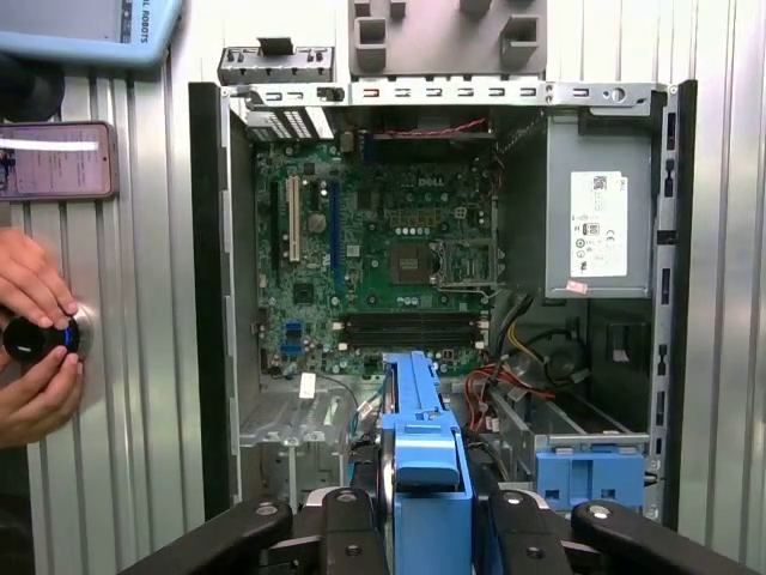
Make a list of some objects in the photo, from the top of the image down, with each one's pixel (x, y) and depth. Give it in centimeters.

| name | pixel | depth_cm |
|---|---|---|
| light blue tablet | [104, 32] | 46.1 |
| metal bracket | [633, 100] | 33.0 |
| smartphone | [48, 161] | 49.1 |
| black RAM slot | [274, 207] | 48.3 |
| green motherboard | [360, 260] | 49.2 |
| black RAM slot | [365, 330] | 49.2 |

